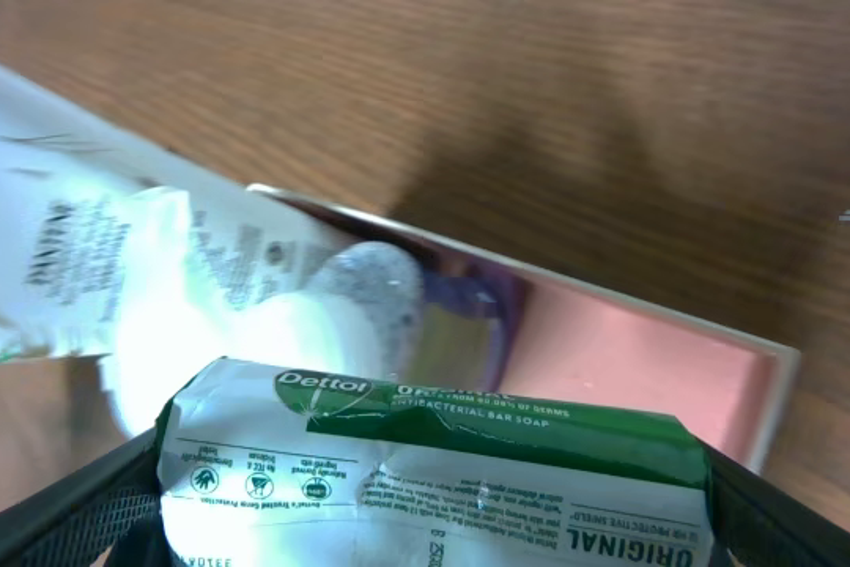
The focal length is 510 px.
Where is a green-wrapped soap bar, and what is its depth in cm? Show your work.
Pixel: (439, 459)
Edge pixels: (158, 463), (709, 463)
Apparent span = 709 - 158 = 551 px
Actual span ~ 8.2 cm
Depth = focal length * actual span / apparent span = 510 * 8.2 / 551 = 7.6 cm
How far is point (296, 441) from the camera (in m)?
0.07
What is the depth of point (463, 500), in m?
0.07
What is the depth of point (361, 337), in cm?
14.4
